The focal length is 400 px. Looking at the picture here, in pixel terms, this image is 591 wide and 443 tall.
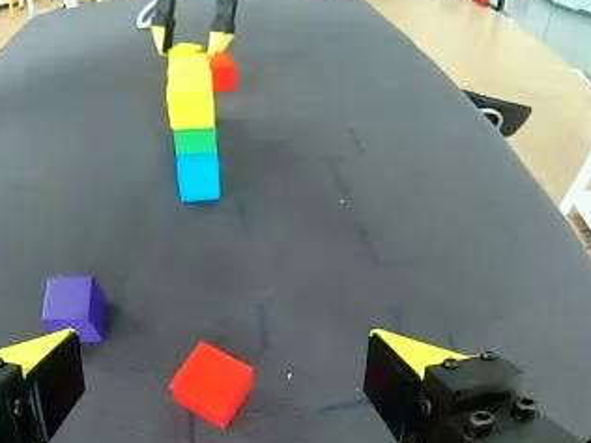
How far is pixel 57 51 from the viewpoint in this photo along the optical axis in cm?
47.5

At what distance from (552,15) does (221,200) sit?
4.323 metres

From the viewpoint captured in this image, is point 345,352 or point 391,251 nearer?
point 345,352

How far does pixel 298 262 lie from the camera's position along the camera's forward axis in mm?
263

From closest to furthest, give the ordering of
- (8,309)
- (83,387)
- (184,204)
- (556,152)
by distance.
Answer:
(83,387) < (8,309) < (184,204) < (556,152)

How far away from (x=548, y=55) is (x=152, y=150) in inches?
151.24

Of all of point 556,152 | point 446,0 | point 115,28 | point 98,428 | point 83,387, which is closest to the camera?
point 83,387

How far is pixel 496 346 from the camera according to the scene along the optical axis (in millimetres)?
228

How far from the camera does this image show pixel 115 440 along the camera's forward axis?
6.72 inches

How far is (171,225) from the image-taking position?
274 millimetres

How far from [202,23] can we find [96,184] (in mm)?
377

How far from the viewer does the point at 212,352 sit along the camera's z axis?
0.605 ft

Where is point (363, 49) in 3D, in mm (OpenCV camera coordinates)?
(101, -237, 511)

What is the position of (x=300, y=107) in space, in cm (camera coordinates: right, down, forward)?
(0.6, -11.6, 39.2)

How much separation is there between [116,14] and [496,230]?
2.197ft

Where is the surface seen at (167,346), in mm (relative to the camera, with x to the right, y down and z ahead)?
(-72, 74, 213)

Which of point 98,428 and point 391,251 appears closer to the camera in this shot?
point 98,428

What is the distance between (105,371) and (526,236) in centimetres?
32.6

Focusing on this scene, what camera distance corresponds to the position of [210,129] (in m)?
0.261

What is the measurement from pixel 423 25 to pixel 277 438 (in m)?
3.316

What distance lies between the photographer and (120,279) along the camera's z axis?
23.9 cm

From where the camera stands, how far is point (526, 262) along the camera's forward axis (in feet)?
0.906

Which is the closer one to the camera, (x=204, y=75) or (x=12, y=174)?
(x=204, y=75)
